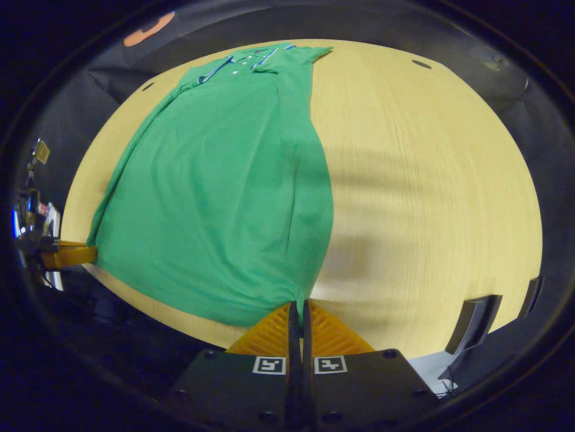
Prompt: Please report the distance between the lens and the shirt at (222, 192).
Response: About 6.8 inches.

Prompt: If I'm looking through this camera, how far away is the spot at (206, 87)?
Response: About 9.7 inches.

Prompt: How far do you reckon the table at (426, 180) is from the shirt at (222, 192)?
Response: That's roughly 7.7 inches.

Prompt: How far away from the viewer does the table at (426, 180) sit?
Response: Around 5.9 inches.

Prompt: closest to cam between the spot at (406, 99) and the spot at (412, 249)?
Response: Should be the spot at (412, 249).

Prompt: Tell me if the spot at (347, 307) is nearer to the camera than 3 inches. (Y/N)
Response: N

